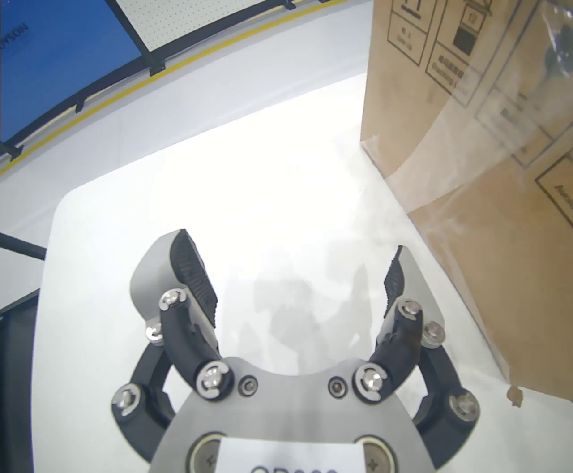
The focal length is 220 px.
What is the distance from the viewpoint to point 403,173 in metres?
0.165

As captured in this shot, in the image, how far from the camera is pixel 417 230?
0.177 meters

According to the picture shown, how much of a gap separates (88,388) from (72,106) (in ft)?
8.213

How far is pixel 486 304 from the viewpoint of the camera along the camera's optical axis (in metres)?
0.125

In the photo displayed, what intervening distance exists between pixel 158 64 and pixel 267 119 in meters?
2.114

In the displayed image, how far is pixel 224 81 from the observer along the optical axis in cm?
139.6

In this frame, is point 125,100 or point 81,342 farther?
point 125,100

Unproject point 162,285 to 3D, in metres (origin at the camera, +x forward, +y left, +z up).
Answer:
(0.079, 0.049, -0.018)

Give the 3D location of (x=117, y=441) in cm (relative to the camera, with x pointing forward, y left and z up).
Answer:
(16.2, 14.8, -17.3)

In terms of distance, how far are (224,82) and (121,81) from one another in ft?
3.350

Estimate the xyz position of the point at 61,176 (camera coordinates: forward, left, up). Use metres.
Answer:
(1.339, 1.559, 0.412)

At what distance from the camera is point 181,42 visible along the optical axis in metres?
1.569

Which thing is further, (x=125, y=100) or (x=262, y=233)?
(x=125, y=100)

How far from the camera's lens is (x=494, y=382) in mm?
133

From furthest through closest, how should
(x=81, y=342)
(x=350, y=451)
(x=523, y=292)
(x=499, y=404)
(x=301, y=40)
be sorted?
(x=301, y=40) > (x=81, y=342) > (x=499, y=404) > (x=523, y=292) > (x=350, y=451)

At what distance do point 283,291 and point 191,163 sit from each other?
19.7 cm

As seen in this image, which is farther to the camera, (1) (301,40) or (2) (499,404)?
(1) (301,40)

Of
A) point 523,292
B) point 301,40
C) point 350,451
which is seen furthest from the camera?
point 301,40

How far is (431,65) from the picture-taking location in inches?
3.87

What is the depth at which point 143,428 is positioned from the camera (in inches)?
2.31

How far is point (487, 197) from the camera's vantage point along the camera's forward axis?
3.81 inches

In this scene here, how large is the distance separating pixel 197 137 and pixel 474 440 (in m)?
0.393
